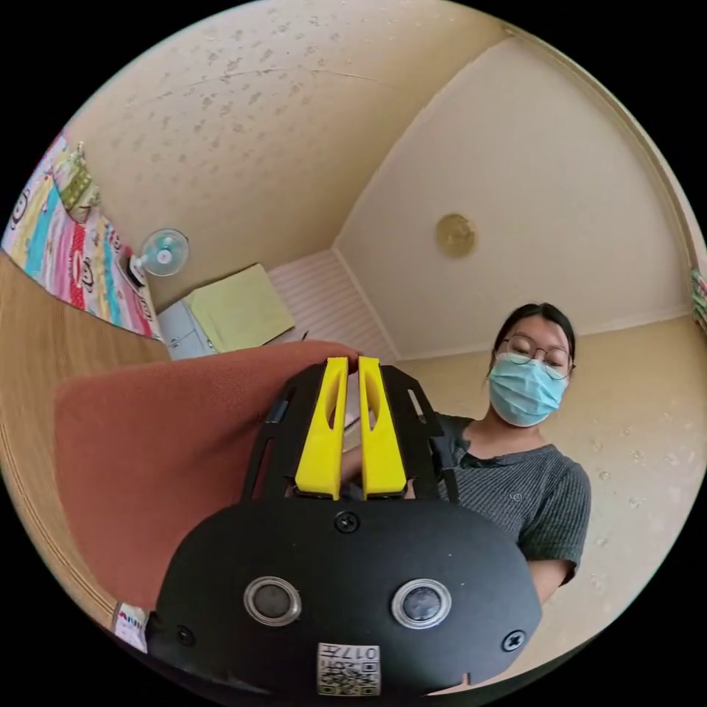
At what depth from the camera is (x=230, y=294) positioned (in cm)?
225.0

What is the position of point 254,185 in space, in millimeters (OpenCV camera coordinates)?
(-861, -1489, 1256)

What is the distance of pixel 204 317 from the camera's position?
6.694ft

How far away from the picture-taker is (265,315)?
2.494m

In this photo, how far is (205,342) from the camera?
6.595 ft

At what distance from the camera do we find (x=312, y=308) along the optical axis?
297.6 cm

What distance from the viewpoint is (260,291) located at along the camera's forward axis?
2.479m

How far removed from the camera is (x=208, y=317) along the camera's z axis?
2072mm

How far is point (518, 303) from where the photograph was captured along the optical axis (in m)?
1.573

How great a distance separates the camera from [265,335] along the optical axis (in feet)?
8.142
